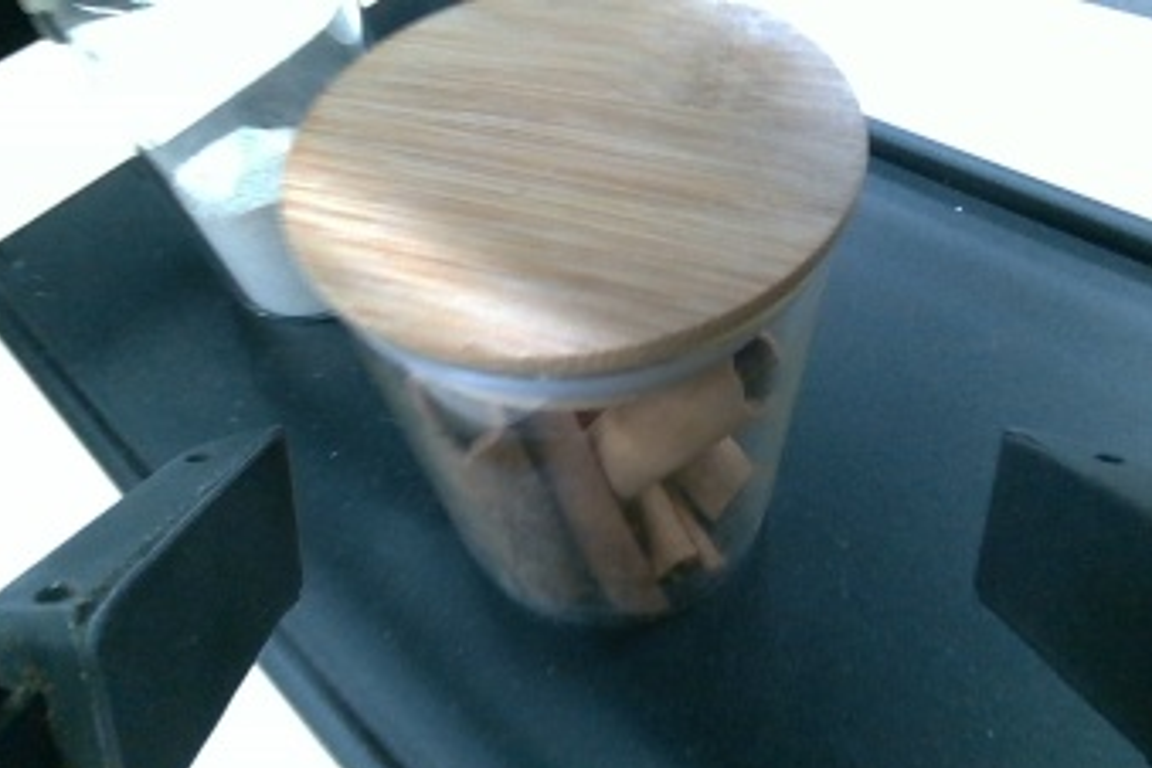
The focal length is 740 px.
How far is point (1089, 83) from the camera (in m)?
0.226
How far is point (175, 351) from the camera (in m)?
0.191
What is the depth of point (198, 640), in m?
0.071
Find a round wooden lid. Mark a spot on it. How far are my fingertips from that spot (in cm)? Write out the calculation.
Where the fingertips would meet: at (628, 450), depth ≈ 11.2 cm
Round wooden lid: at (579, 164), depth ≈ 8.3 cm
Ahead = object depth - fingertip depth = 8.3 - 11.2 = -2.9 cm
Right of the fingertips ≈ -0.8 cm
Down from the fingertips ≈ -3.4 cm
Straight-line distance = √(ahead² + right² + down²) = √((-2.9)² + (-0.8)² + (-3.4)²) = 4.5 cm
